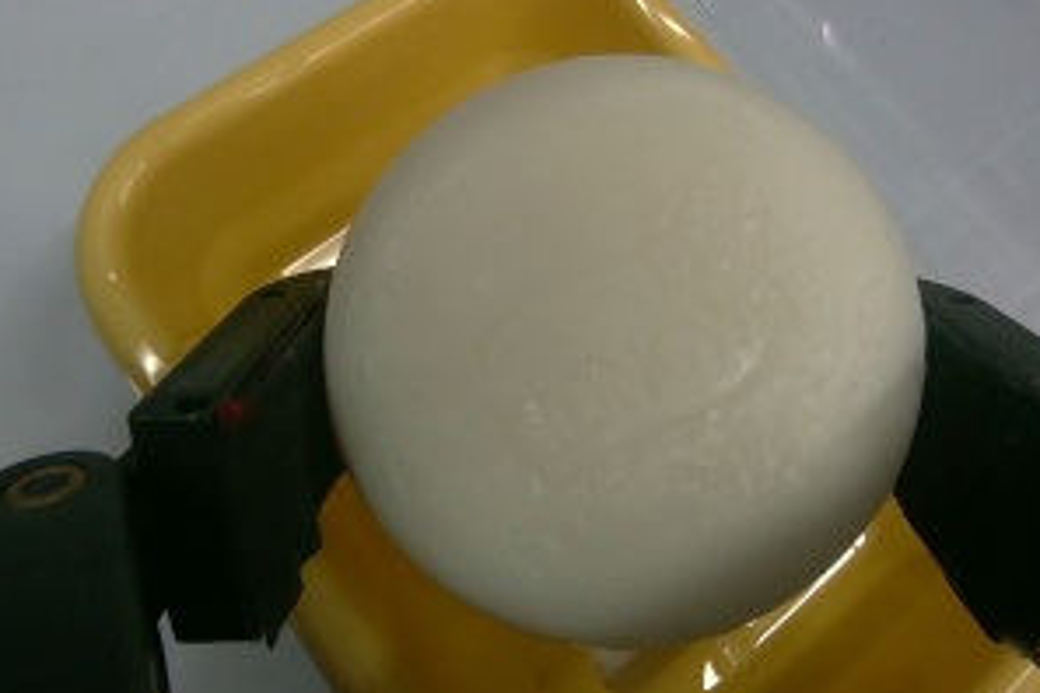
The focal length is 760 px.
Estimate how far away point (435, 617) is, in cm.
11.9
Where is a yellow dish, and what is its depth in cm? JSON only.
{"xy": [229, 194], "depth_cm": 11.3}
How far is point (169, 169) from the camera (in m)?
0.10
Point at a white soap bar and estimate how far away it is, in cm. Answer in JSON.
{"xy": [625, 327], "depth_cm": 7.2}
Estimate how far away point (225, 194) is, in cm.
11.2
